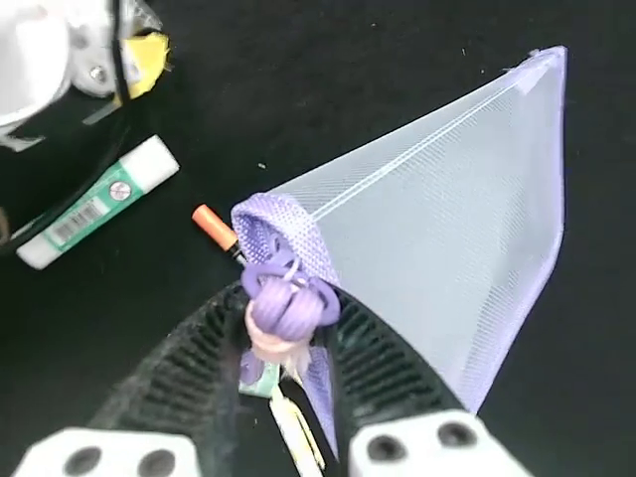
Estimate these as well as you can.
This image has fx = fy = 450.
<question>Find the depth of the surface at <235, 159>. No need to be exact.</question>
<answer>~24 cm</answer>
<question>Not the pixel distance, the real one: how far is the surface at <368, 125> from the surface at <220, 68>? No need to be exact.</question>
<answer>~9 cm</answer>
<question>What distance is the surface at <54, 370> from the camera at? No need to be exact.</question>
<answer>~23 cm</answer>
<question>Depth of the surface at <190, 313> from the viewer? No need to be exact.</question>
<answer>~24 cm</answer>
<question>Between the surface at <235, 159> and the surface at <54, 370>, how far is it? No need to be exact.</question>
<answer>~14 cm</answer>
